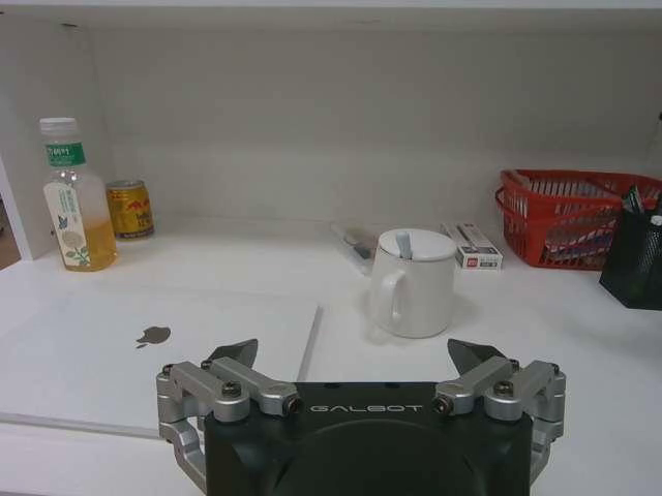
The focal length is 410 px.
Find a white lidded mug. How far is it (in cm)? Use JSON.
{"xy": [413, 282], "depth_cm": 41.4}
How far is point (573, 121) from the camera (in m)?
0.679
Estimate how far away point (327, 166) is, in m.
0.745
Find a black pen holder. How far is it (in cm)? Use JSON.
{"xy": [636, 259], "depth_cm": 49.9}
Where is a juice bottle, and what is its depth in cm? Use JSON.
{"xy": [71, 195], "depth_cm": 52.3}
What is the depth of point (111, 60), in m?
0.702
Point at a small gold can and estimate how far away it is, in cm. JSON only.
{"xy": [130, 210], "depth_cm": 65.4}
